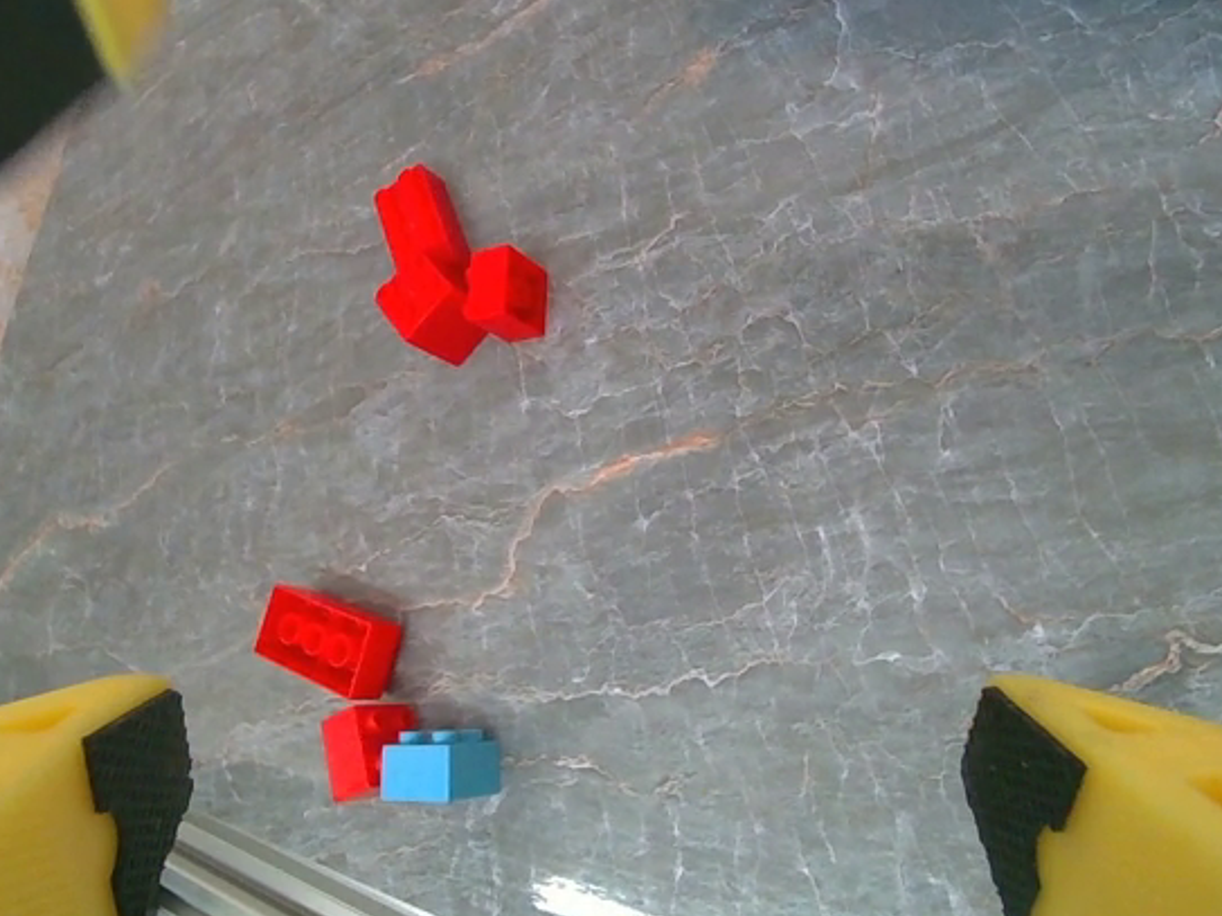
Panning which way, right or left, would carry the red lego at x=320, y=638 out of view before it ever reaches the centre?
right

If you push the red lego at x=320, y=638 toward the centre of the photo, on which side of it are you, left or right?
left

